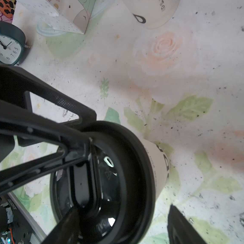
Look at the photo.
### Under 1.6 inches from the camera, the round black domed lid at pixel (122, 173)?
no

### Need depth of pixel (110, 40) from the camera.
10.1 inches.

### How do pixel (225, 101) and pixel (30, 4) compare, which is closer to the camera?
Pixel (225, 101) is nearer the lens.

### Depth reading at pixel (192, 50)?
Its depth is about 7.3 inches.

### Under 10 inches from the camera, pixel (52, 36)?
no

### Which is the far one, pixel (159, 203) or pixel (75, 171)?
It's pixel (159, 203).

